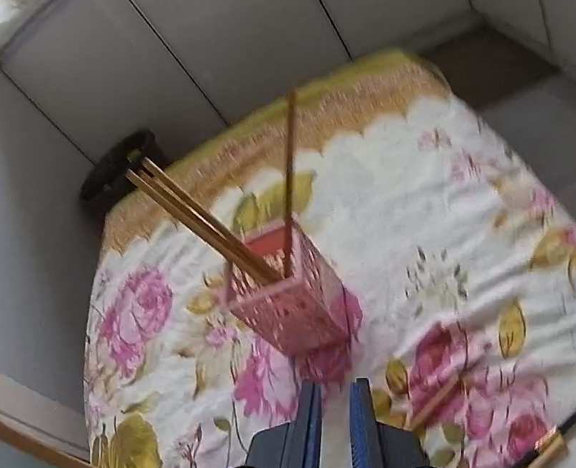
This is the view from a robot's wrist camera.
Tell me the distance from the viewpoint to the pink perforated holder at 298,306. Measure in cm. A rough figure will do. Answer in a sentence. That's 36 cm.
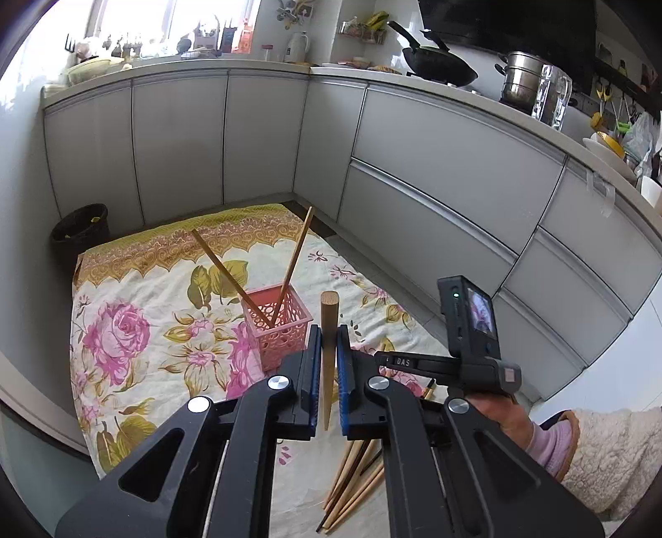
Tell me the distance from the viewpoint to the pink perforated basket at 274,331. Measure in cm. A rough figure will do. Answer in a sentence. That's 29 cm.
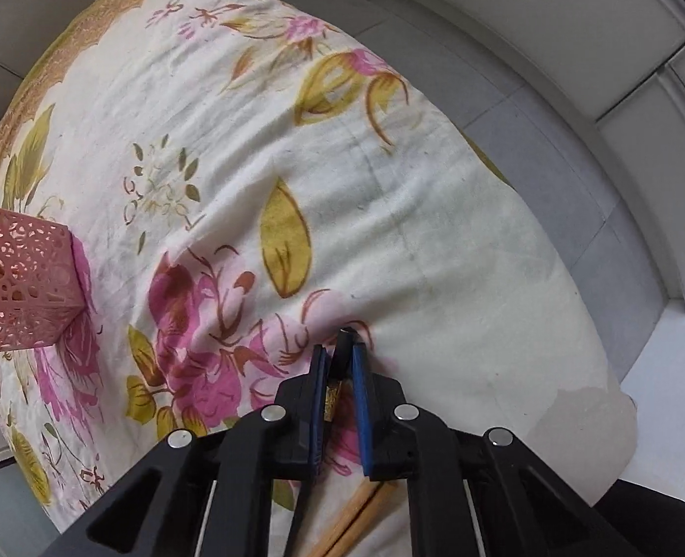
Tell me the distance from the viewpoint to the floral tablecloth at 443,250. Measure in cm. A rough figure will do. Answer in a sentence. That's 12 cm.
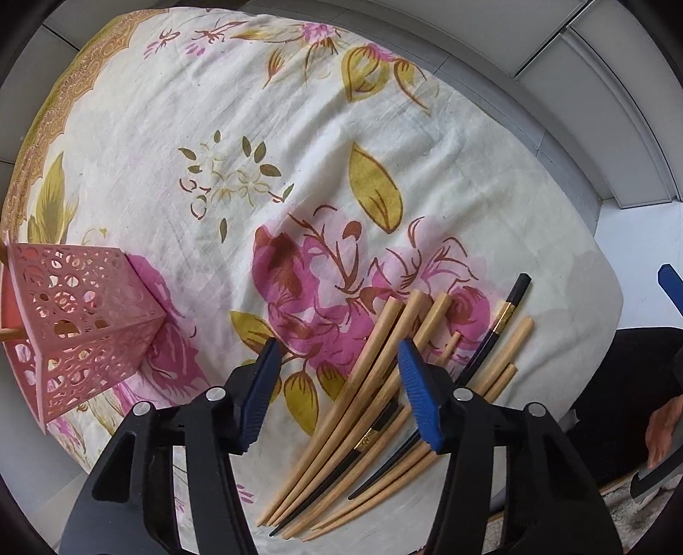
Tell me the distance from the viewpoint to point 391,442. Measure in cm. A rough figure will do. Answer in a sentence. That's 14 cm.
